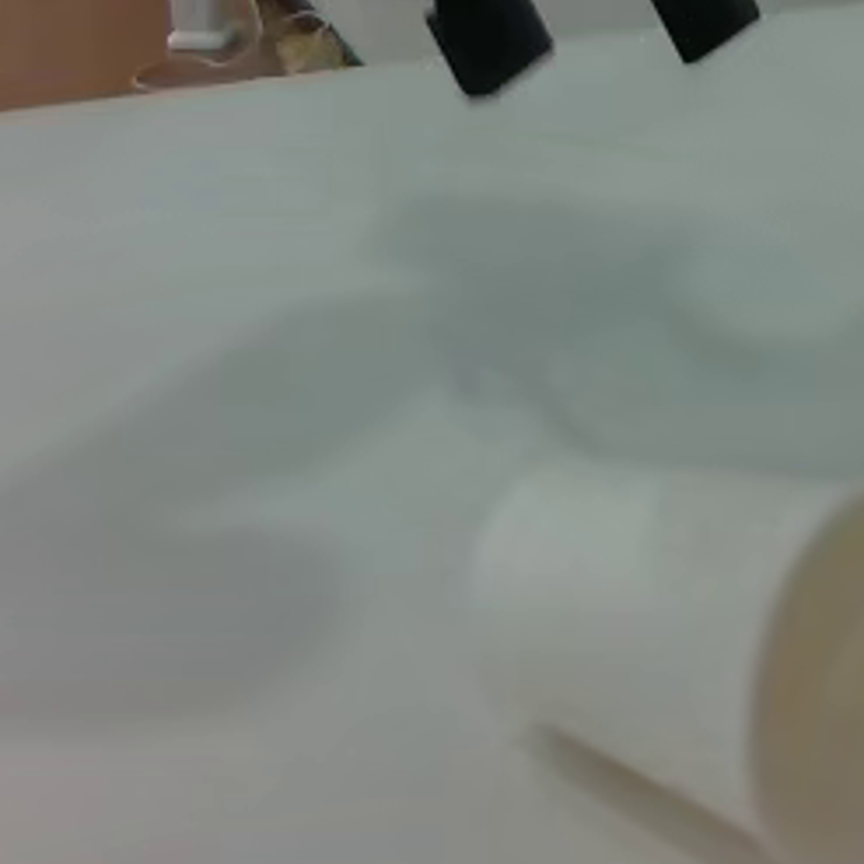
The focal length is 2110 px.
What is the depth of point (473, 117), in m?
0.73
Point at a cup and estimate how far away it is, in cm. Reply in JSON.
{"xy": [757, 641], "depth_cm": 34.2}
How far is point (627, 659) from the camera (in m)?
0.36
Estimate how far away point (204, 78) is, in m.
2.27
